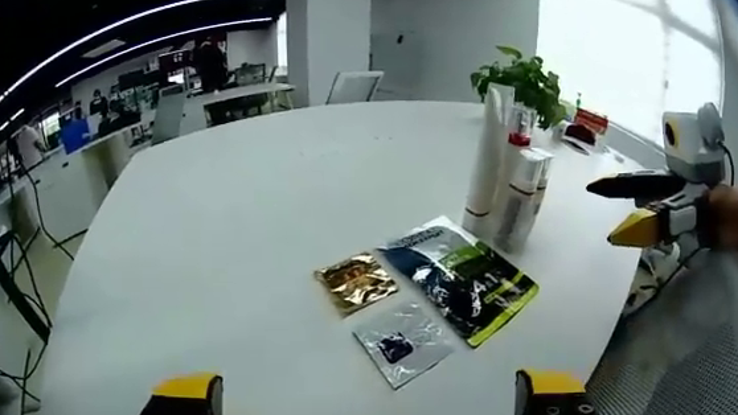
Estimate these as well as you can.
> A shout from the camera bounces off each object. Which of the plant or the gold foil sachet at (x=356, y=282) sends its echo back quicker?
The gold foil sachet
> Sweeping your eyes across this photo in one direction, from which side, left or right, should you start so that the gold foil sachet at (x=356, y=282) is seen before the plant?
Left
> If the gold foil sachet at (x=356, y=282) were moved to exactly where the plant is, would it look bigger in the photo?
No
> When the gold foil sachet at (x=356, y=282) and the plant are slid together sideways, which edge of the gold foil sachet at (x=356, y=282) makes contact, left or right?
Right
